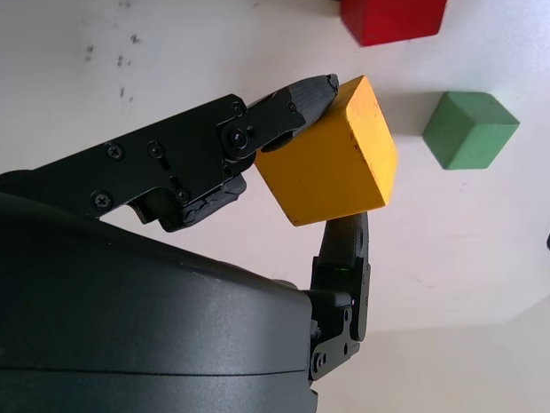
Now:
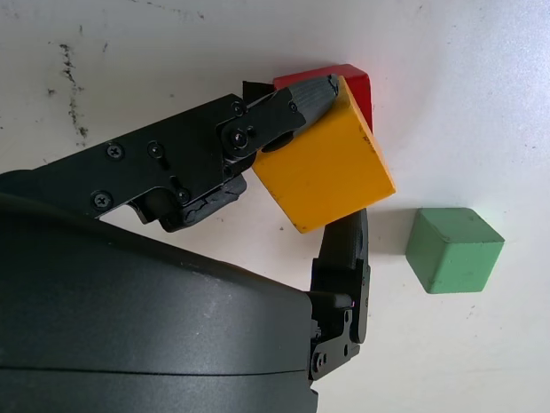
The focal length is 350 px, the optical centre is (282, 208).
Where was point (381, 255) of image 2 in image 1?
[399, 136]
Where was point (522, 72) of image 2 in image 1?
out of view
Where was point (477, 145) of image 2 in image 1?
[513, 28]
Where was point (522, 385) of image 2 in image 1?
[484, 246]
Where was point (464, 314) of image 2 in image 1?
[458, 190]
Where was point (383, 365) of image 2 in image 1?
[383, 232]
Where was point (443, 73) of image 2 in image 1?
out of view
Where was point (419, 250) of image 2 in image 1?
[440, 130]
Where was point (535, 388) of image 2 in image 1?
[493, 249]
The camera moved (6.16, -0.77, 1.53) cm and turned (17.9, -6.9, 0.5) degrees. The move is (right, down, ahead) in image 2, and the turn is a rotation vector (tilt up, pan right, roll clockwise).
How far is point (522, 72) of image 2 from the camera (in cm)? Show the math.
In image 1: out of view, so can't triangulate
Estimated depth ≈ 22.4 cm
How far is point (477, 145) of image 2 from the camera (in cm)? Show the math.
In image 1: (513, 28)
Lens distortion: small
Without the rotation = (513, 28) rotated by (-17.9, 6.9, -0.5) degrees = (548, 139)
Disparity in x = 548 − 477 = 71 px
Pixels from centre = 548 − 282 = 266 px
Depth = (focal length × move right − pixels from centre × move ahead) / disparity = (350 × 6.16 − 266 × 1.53) / 71 = (2156 − 406.98) / 71 = 1749.02 / 71 = 24.6 cm
